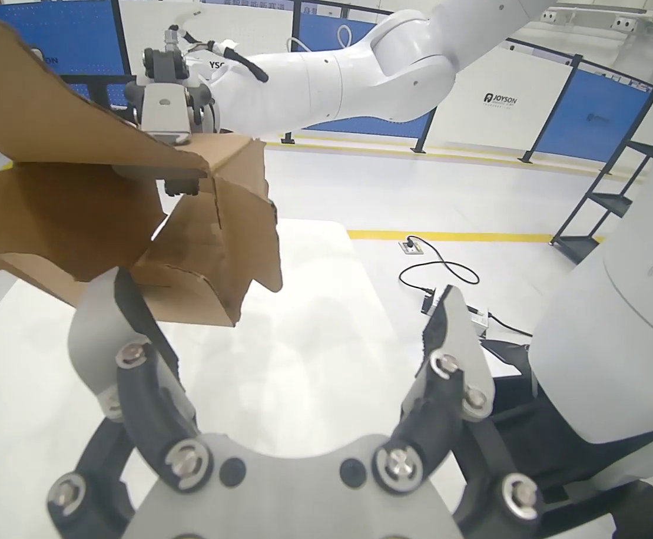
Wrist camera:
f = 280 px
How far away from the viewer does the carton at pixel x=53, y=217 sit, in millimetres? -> 108
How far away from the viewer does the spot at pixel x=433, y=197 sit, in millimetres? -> 2365
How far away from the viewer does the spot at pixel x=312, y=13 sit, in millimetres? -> 2329
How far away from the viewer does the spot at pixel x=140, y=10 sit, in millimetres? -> 1978
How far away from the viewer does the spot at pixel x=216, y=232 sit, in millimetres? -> 198
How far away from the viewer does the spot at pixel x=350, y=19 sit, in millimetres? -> 2498
